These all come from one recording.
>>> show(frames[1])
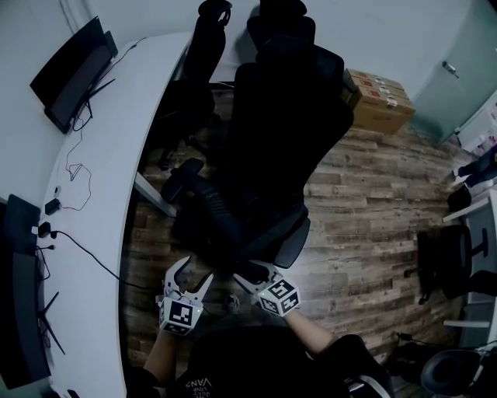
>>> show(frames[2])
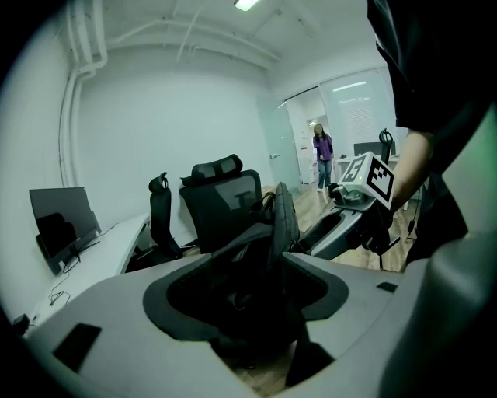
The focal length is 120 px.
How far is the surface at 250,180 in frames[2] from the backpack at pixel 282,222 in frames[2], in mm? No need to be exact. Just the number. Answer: 627
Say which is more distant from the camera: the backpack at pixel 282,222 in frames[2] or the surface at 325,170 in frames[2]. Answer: surface at 325,170 in frames[2]
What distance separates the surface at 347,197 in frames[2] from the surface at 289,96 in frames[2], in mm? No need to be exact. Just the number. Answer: 3315
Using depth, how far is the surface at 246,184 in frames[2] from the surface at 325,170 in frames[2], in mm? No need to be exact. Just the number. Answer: 2407
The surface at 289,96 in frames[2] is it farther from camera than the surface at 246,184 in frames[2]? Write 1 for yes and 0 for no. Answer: 1
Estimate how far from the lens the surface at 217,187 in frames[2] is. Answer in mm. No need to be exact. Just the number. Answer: 789
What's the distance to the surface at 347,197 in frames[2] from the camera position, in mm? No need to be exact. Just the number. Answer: 164
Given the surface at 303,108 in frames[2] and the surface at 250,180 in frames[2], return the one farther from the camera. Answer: surface at 303,108 in frames[2]
